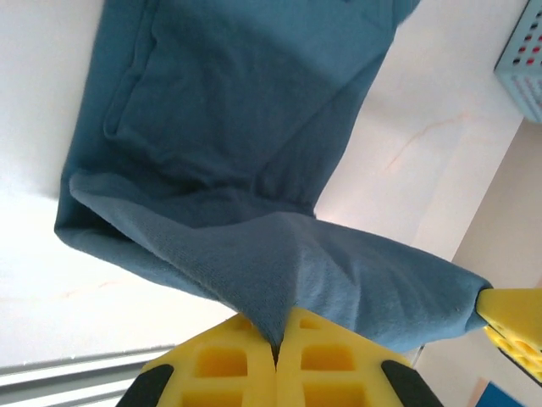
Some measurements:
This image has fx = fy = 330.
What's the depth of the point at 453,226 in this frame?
Looks like 22.5 inches.

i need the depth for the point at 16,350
Roughly 9.1 inches from the viewpoint.

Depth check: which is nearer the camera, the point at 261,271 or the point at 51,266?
It's the point at 261,271.

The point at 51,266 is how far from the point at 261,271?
Straight line: 7.7 inches.

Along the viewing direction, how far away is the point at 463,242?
The depth is 26.7 inches.

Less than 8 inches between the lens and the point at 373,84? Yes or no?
no

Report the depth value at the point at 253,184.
Somewhere near 11.2 inches.

